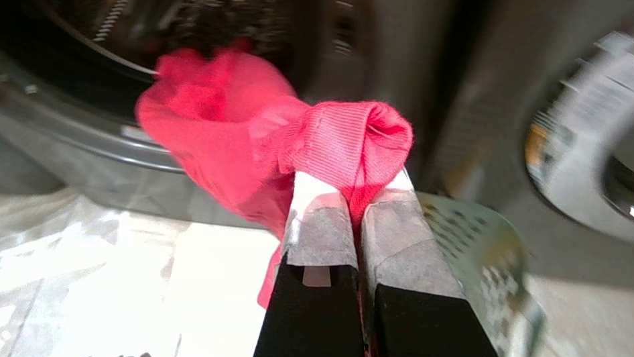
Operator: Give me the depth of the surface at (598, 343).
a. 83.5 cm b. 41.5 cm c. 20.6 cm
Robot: a. 83.5 cm
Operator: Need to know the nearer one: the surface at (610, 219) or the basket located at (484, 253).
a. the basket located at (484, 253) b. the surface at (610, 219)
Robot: b. the surface at (610, 219)
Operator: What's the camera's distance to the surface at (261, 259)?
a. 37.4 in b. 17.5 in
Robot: a. 37.4 in
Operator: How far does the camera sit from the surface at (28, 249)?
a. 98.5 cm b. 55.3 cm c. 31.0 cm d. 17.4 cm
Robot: a. 98.5 cm
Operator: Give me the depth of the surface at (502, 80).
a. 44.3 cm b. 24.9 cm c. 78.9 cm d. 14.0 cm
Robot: a. 44.3 cm
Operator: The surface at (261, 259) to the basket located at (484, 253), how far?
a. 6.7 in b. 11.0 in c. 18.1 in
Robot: c. 18.1 in
